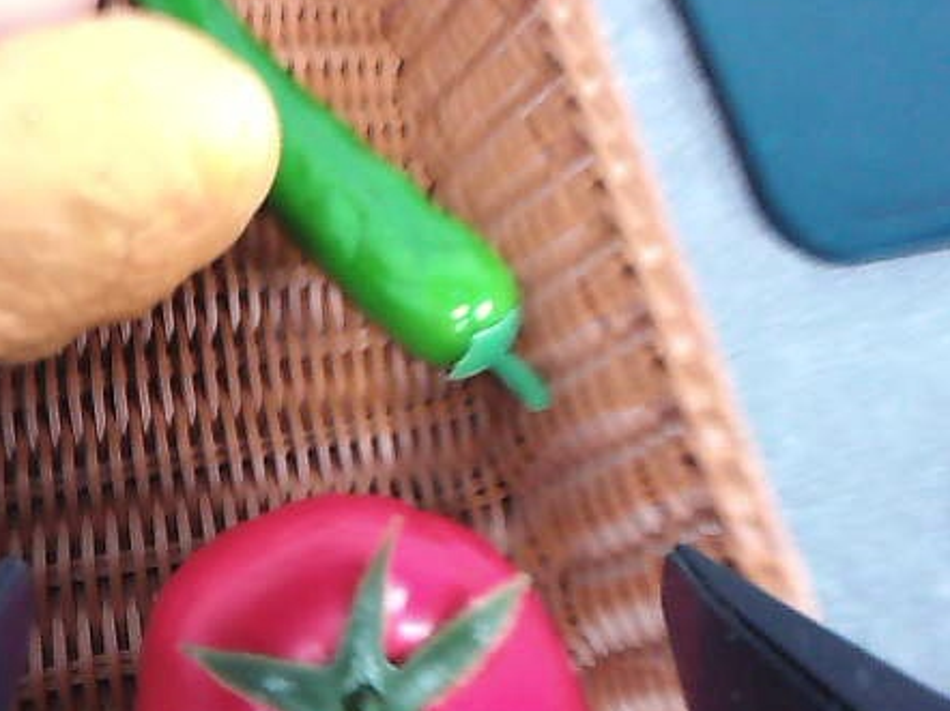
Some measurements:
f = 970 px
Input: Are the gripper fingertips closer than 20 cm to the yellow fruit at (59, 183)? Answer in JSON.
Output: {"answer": true}
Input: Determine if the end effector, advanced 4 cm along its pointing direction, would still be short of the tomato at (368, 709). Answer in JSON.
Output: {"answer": false}
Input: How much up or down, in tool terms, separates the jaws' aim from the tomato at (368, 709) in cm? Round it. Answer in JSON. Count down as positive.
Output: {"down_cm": 3}
